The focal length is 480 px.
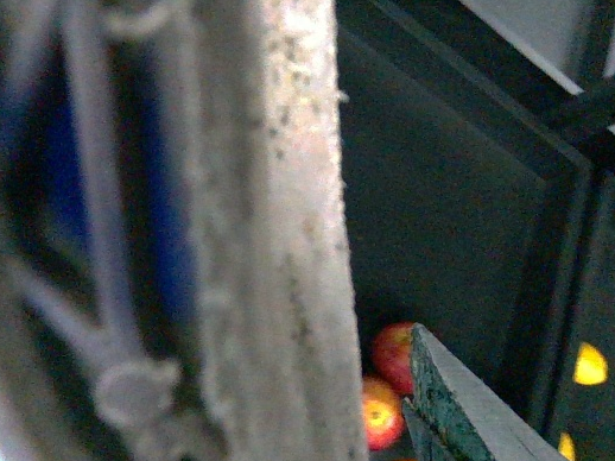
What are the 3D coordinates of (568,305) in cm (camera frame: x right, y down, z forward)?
(36.7, 10.6, 66.0)

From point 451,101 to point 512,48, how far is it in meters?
0.125

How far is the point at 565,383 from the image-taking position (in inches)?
24.21

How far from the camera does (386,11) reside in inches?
24.97

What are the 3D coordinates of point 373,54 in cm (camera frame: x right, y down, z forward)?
(9.4, -25.1, 67.4)

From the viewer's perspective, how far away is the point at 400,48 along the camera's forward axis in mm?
665

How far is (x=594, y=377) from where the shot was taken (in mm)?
679

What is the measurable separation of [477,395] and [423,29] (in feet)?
2.193

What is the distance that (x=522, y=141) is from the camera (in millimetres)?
730

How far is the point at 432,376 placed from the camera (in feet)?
0.286

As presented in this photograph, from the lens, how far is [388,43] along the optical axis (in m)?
0.663

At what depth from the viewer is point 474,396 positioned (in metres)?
0.078

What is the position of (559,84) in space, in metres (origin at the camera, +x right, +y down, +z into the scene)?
(0.402, -0.231, 0.748)

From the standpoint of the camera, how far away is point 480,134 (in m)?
0.733
